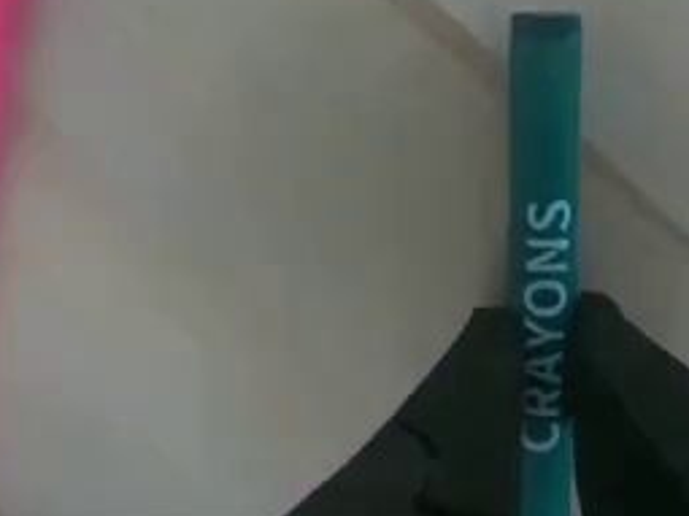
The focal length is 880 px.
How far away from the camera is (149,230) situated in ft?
0.324

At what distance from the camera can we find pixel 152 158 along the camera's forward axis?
9.6cm

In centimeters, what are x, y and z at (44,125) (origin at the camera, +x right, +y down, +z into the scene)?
(-3.1, -1.4, 9.7)

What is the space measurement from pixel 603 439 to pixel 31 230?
0.065 metres

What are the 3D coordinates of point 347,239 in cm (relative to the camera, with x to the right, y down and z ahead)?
(0.1, -0.2, 9.6)

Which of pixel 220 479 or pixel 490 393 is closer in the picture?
pixel 490 393

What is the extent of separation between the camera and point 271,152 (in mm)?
93

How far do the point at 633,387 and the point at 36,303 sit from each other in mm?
66

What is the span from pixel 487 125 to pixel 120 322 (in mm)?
47

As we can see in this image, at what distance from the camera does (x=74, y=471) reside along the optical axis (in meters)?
0.112

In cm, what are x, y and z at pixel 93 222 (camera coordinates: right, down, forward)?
(-2.7, -0.4, 10.0)

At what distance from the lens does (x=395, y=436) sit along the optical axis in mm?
73

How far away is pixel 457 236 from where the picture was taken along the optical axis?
0.093 m

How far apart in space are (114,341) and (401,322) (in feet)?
0.108

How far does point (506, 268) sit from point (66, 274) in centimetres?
4.9

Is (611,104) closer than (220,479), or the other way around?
(611,104)

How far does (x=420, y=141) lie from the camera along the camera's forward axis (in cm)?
9.0

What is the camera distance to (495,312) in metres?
0.097

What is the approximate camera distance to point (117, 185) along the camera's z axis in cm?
9.7

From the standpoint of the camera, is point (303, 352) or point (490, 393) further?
point (303, 352)

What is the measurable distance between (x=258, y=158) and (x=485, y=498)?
1.81 inches
